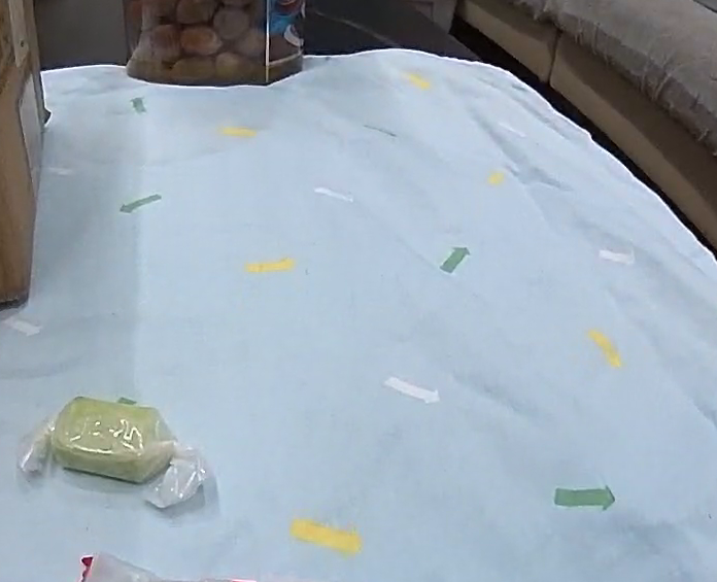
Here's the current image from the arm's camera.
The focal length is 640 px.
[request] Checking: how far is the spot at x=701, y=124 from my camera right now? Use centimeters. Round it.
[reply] It's roughly 78 cm from the lens.
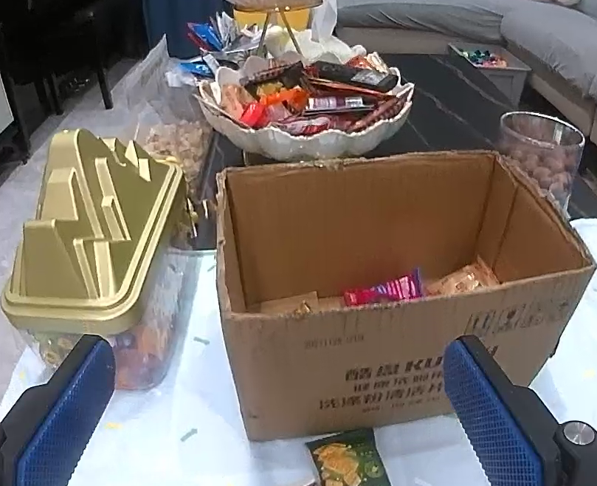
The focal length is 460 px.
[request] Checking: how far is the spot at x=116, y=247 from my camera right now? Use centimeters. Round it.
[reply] It's roughly 32 cm from the lens.
